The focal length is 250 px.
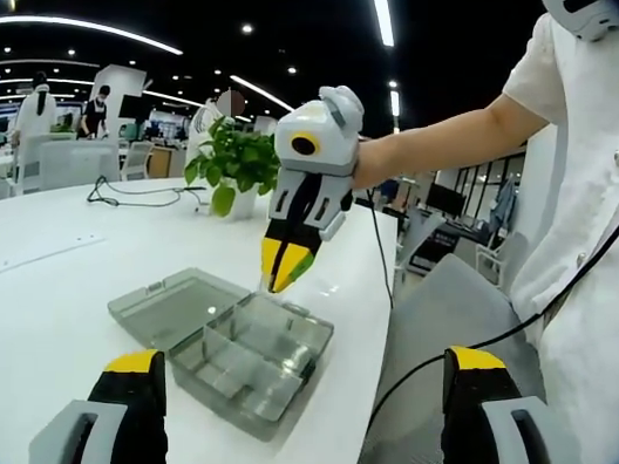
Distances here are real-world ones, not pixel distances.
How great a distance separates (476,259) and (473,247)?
0.27 m

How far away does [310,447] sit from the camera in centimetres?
15.8

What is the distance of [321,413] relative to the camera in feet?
0.66

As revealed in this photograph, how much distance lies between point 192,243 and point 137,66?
5.78 meters

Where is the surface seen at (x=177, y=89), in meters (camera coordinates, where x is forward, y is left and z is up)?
(4.523, 3.065, 3.424)

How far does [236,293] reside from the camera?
0.32 meters

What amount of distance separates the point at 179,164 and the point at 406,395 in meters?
4.93

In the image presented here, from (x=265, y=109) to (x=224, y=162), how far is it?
18.432ft

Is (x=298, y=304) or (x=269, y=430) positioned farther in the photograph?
(x=298, y=304)

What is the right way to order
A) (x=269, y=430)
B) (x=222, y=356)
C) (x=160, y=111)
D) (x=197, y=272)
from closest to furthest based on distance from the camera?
1. (x=269, y=430)
2. (x=222, y=356)
3. (x=197, y=272)
4. (x=160, y=111)

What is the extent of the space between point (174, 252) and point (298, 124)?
1.229 ft

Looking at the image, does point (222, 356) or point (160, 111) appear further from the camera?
point (160, 111)

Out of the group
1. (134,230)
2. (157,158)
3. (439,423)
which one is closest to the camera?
(439,423)

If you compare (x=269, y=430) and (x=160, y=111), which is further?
(x=160, y=111)

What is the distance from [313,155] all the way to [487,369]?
8.19 inches

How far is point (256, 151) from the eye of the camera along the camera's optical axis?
661mm

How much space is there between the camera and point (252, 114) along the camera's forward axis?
5461mm

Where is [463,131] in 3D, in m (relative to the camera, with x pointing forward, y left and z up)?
(0.266, -0.208, 0.138)

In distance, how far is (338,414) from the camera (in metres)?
0.20

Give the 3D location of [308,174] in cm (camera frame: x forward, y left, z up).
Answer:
(25.2, 0.0, 6.0)

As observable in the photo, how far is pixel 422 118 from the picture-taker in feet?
14.61

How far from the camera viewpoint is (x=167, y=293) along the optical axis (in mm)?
284

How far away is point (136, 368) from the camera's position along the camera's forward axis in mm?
66
